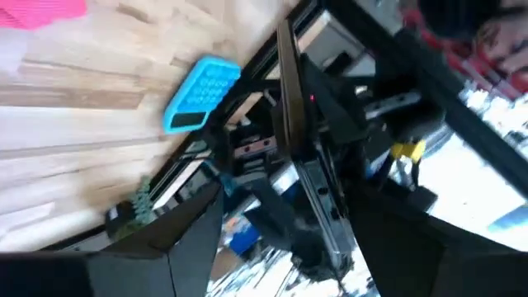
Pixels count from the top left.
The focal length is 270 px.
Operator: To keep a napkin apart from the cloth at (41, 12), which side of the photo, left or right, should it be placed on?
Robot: right
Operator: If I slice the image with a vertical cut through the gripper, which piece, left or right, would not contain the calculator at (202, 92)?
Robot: right
